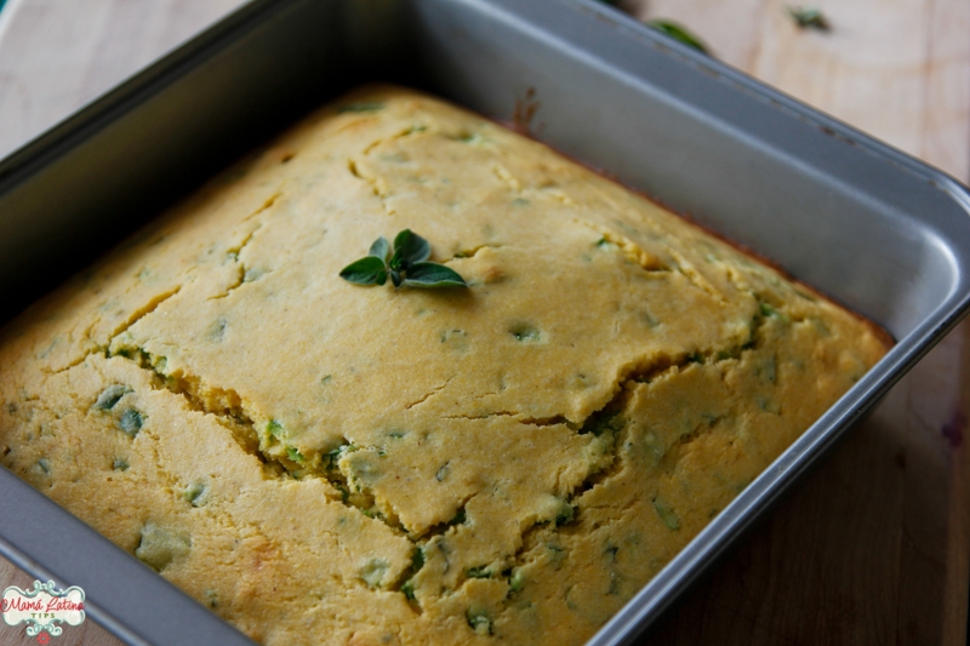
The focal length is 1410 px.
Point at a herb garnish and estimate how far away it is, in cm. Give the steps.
Position in the image: (401, 264)
Opposite edges: (344, 267), (460, 274)
Size in the image = √((460 - 344)² + (274 - 267)²) = 116 px
True size ≈ 3.9 cm
Depth = focal length · true size / size in the image = 1410 · 3.9 / 116 = 47.4 cm
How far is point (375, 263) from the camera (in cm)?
47.4
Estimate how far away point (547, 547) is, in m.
0.436
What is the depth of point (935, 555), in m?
0.496
